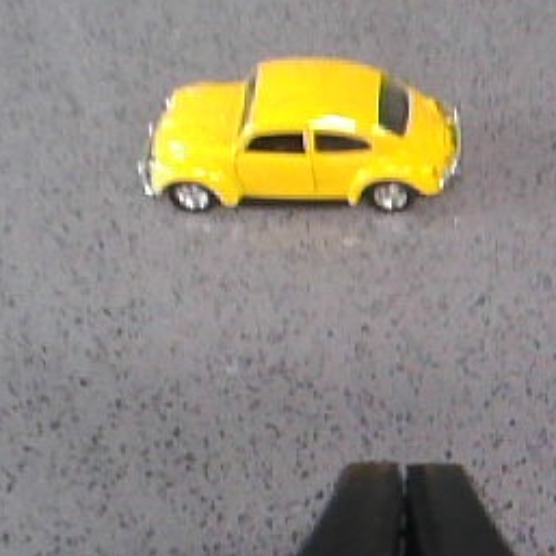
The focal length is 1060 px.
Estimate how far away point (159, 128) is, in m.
0.37
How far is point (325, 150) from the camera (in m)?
0.35
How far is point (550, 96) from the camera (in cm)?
40.5
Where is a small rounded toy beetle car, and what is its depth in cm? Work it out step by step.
Pixel: (314, 126)
Endpoints: (152, 135), (457, 135)
Apparent size = 457 − 152 = 305 px
Real size ≈ 10.6 cm
Depth = focal length × real size ÷ apparent size = 1060 × 10.6 ÷ 305 = 36.8 cm
